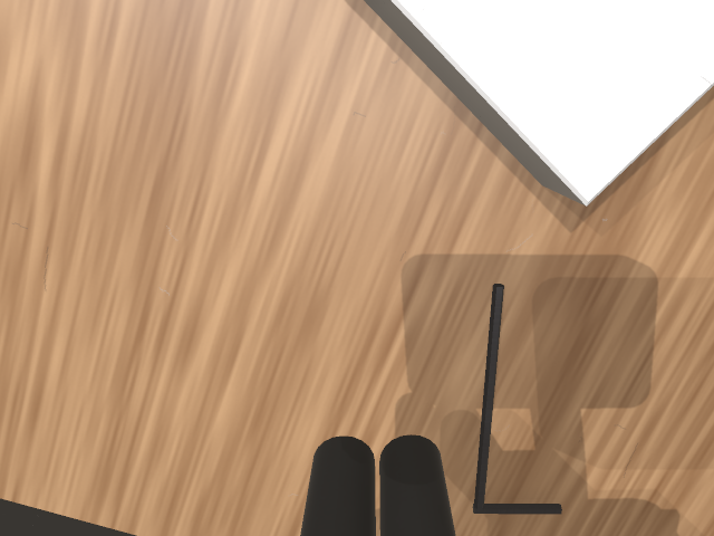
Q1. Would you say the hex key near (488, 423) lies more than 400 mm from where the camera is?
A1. no

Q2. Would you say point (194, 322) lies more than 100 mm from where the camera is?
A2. yes

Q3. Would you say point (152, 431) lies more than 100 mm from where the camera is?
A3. yes

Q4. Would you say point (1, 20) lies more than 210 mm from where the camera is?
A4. no

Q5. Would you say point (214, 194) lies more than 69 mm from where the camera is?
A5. yes

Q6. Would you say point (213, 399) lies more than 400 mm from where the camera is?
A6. no

